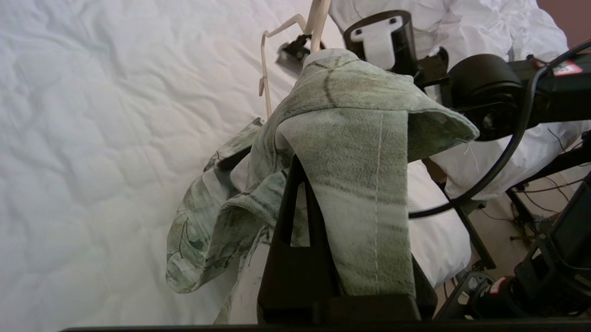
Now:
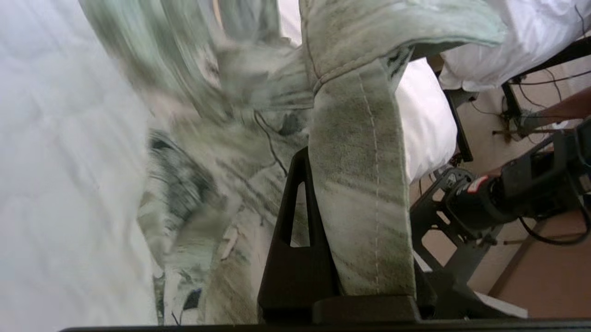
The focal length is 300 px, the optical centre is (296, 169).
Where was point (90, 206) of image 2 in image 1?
[160, 304]
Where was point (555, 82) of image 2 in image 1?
[558, 188]
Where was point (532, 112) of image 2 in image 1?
[544, 217]
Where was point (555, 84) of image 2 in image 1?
[559, 190]
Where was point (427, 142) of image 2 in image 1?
[443, 246]
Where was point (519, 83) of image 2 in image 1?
[523, 191]
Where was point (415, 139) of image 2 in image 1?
[431, 244]
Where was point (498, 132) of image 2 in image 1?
[515, 238]
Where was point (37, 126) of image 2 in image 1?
[131, 236]
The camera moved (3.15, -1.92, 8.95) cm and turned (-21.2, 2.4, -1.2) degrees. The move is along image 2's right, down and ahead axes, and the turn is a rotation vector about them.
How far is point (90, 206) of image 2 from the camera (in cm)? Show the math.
Same point in image 1: (160, 304)
Lens distortion: small
With the camera's turn undone = (160, 304) rotated by (21.2, -2.4, 1.2) degrees = (156, 183)
Parallax in x = 156 - 90 = 66 px
Pixels from centre = 156 - 296 = -140 px
Depth = (focal length * move right - pixels from centre * move ahead) / parallax = (300 * 3.15 - (-140) * 8.95) / 66 = (945 - (-1253)) / 66 = 2198 / 66 = 33.3 cm
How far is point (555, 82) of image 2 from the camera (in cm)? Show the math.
Same point in image 1: (558, 188)
Lens distortion: small
With the camera's turn undone = (558, 188) rotated by (21.2, -2.4, 1.2) degrees = (548, 81)
Parallax in x = 548 - 555 = -7 px, too small to triangulate
Depth by eye ~ 183.3 cm
